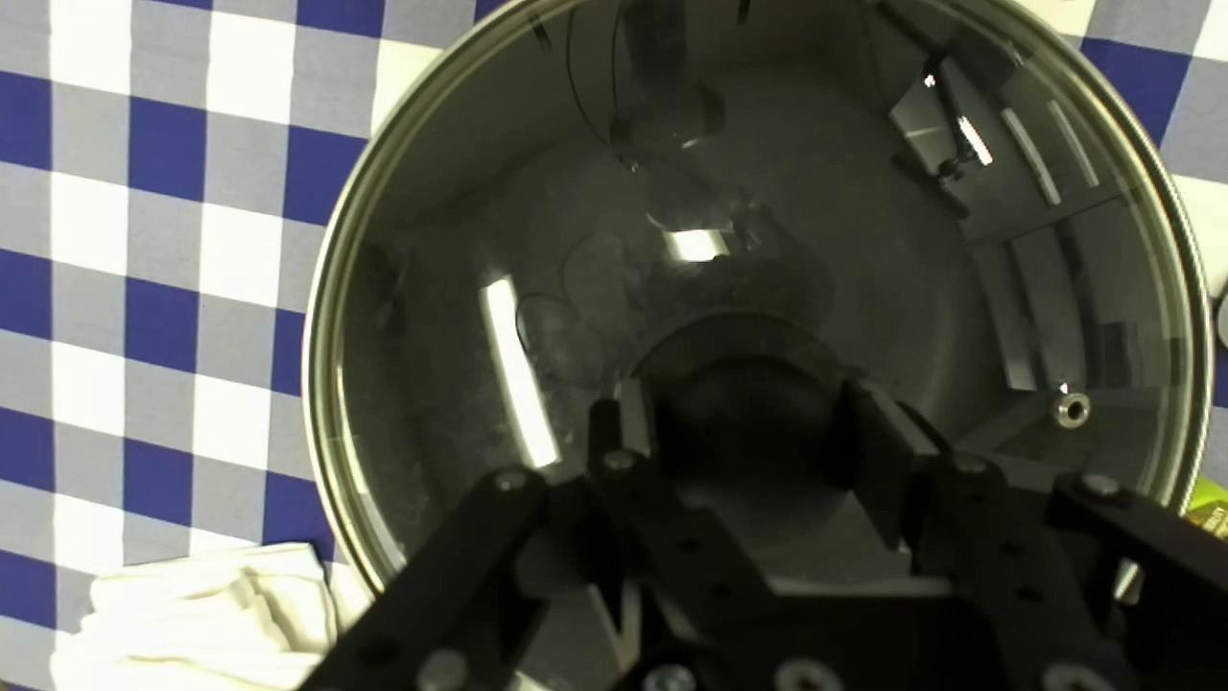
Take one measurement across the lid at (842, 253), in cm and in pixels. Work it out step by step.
True size ~ 22.9 cm
Edge pixels: (312, 309), (1182, 218)
Apparent size = sqrt((1182 - 312)**2 + (309 - 218)**2) = 875 px
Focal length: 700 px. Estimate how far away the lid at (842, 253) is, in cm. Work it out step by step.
Depth = focal length * true size / apparent size = 700 * 22.9 / 875 = 18.3 cm
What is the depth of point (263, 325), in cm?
34.9
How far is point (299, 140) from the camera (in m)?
0.325
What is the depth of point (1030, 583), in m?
0.090
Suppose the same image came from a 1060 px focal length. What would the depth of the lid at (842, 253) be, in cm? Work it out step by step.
Depth = focal length * true size / apparent size = 1060 * 22.9 / 875 = 27.7 cm
